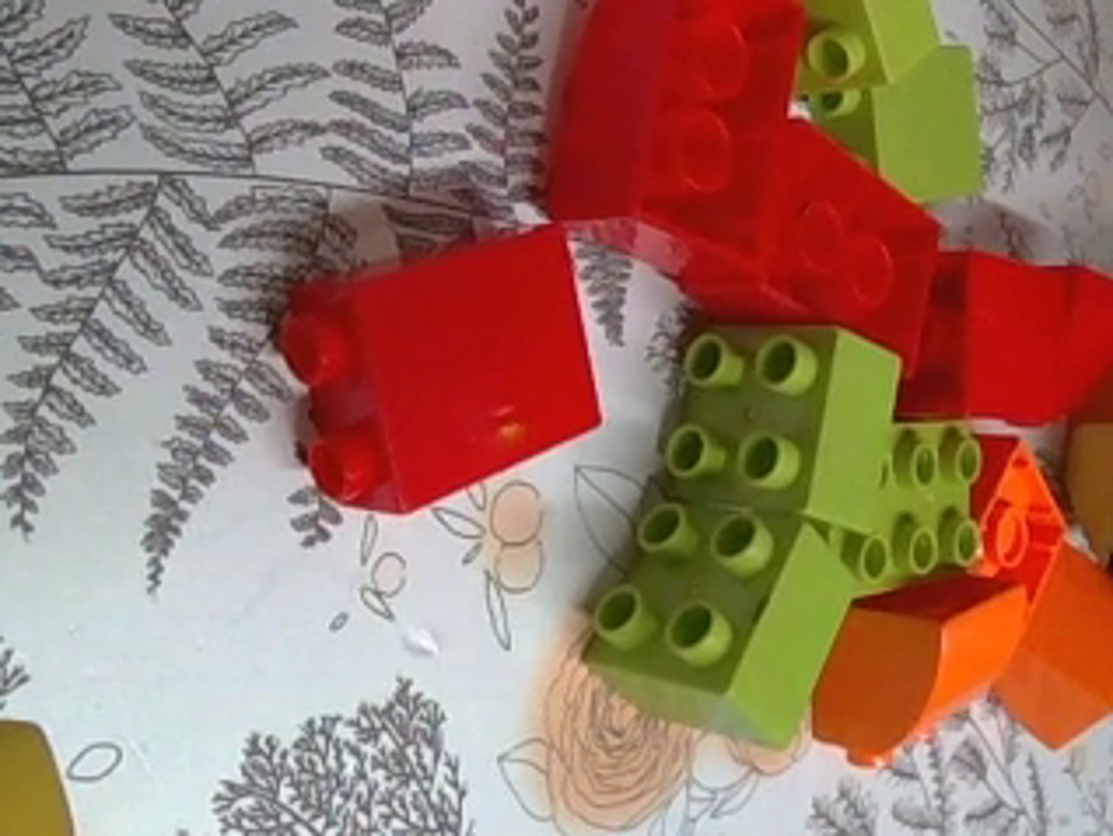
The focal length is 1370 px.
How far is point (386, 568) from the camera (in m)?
0.195
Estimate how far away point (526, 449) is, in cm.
19.4
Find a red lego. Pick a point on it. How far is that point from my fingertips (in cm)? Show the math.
Where the fingertips would meet: at (738, 773), depth ≈ 9.4 cm
Red lego: at (446, 362), depth ≈ 18.4 cm
Forward = object depth − fingertip depth = 18.4 − 9.4 = 9.0 cm
Right of the fingertips ≈ -3.8 cm
Down from the fingertips ≈ -2.3 cm
Distance = √(forward² + right² + down²) = √(9.0² + (-3.8)² + (-2.3)²) = 10.0 cm
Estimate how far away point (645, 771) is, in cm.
23.3
